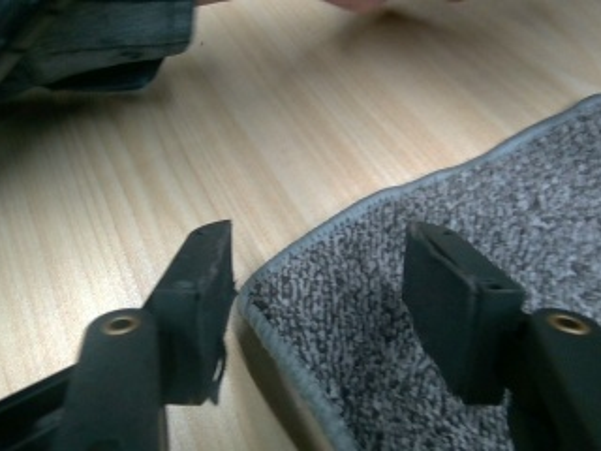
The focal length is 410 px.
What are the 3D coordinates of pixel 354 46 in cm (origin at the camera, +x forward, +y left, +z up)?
(16.8, -2.2, 7.4)

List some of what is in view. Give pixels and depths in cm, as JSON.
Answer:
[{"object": "camouflage sleeve", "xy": [76, 36], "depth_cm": 12.7}]

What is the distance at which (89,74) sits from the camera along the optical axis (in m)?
0.15

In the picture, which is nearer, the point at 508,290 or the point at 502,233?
the point at 508,290

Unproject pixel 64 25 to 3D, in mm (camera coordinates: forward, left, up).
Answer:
(123, 73, 62)

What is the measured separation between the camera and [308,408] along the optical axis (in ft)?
0.36

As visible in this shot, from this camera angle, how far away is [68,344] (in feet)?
0.37

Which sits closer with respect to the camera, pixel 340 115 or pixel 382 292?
pixel 382 292

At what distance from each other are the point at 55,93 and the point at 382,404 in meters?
0.16

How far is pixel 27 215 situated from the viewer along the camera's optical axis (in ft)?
0.43

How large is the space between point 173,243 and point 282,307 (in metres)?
0.04

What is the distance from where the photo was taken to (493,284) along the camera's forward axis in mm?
71

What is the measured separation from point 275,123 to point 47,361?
0.10 m

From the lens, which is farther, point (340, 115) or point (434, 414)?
point (340, 115)

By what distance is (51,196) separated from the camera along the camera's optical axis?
13.4cm

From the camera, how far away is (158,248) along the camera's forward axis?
0.13m

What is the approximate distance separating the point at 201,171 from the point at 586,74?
6.10 inches

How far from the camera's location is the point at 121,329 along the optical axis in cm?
6.4
